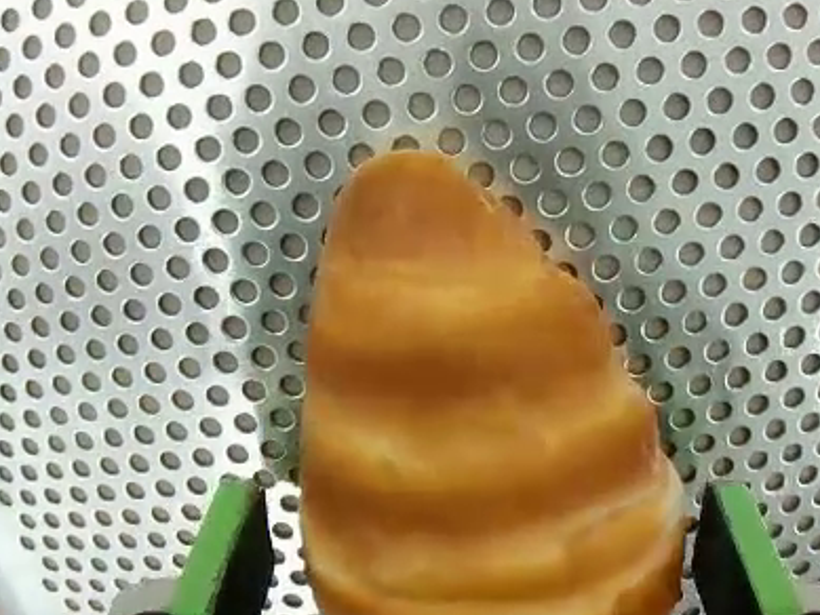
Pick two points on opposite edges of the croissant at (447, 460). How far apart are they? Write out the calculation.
Real span ≈ 6.0 cm
Opposite edges: (302, 460), (667, 460)
Apparent span = 667 − 302 = 365 px
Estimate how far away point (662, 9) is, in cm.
12.4
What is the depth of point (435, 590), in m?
0.109
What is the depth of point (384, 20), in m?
0.124
